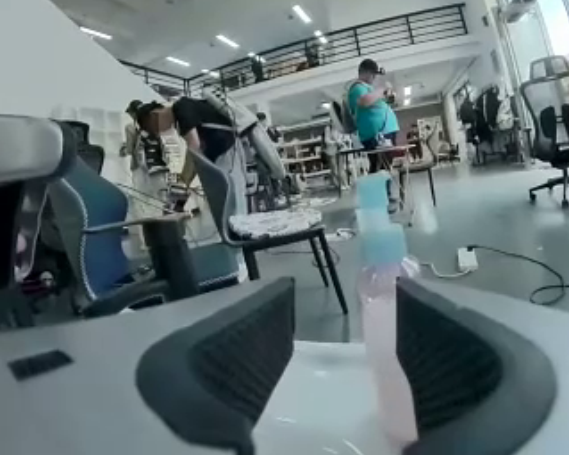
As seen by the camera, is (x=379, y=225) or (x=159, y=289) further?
(x=159, y=289)

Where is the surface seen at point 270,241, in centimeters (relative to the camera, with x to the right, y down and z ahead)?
(-5.2, 5.2, 101.4)

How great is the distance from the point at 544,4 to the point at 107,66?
629.7 centimetres

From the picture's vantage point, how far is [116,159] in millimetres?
3543

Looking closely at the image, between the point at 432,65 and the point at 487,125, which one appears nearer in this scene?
the point at 487,125

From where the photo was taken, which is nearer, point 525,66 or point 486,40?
point 525,66

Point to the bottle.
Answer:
[379,323]

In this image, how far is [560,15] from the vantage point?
140.8 centimetres

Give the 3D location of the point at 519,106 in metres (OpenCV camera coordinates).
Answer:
(3.153, -1.469, 2.476)

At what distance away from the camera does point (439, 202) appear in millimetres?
2409

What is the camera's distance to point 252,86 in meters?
5.91

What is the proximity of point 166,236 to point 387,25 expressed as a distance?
624.3 cm

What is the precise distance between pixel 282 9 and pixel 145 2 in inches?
143.84

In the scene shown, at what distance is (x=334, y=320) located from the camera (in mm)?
1135

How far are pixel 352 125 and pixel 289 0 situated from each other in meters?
4.99

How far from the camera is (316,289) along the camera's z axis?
1429 mm

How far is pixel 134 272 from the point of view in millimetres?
804

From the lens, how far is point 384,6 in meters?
4.15
